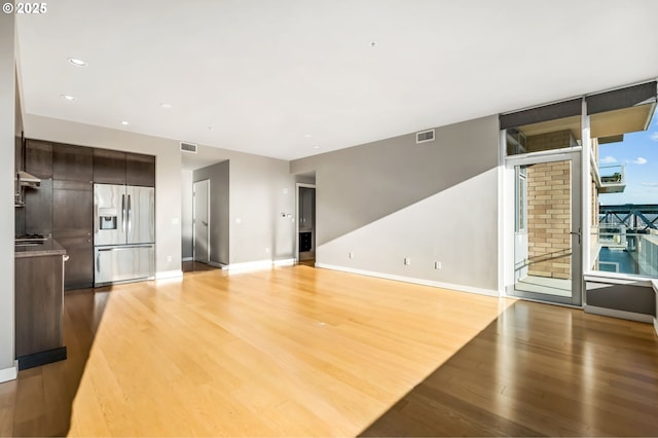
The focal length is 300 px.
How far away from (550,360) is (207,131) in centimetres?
603

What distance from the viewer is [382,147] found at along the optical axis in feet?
20.9

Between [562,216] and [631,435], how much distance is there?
131 inches

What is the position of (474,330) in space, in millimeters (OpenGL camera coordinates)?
(1631, -1250, -3400)

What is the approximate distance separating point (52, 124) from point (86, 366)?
4498 mm

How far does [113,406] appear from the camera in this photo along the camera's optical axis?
202 centimetres

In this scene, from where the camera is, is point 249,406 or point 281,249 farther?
point 281,249

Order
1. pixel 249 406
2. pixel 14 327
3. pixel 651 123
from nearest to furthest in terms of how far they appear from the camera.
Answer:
pixel 249 406 → pixel 14 327 → pixel 651 123

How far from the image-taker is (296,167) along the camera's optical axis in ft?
27.3

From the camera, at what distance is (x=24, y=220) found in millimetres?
4789

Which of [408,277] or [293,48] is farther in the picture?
[408,277]

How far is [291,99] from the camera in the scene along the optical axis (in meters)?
4.26

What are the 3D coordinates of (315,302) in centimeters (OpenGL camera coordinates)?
(-21, -125, -451)

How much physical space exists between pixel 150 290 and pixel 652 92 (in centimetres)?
763

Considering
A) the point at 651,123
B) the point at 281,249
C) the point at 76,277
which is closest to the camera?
the point at 651,123

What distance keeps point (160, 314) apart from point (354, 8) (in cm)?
406

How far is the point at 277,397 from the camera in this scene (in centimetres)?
212

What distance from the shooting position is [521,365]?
2.60 metres

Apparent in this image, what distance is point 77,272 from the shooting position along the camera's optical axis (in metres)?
5.29

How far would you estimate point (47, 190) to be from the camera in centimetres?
503

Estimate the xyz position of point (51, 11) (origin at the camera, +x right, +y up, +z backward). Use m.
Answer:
(-2.25, 1.68, -2.46)

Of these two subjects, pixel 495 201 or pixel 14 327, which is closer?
pixel 14 327

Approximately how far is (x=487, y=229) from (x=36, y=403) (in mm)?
5463
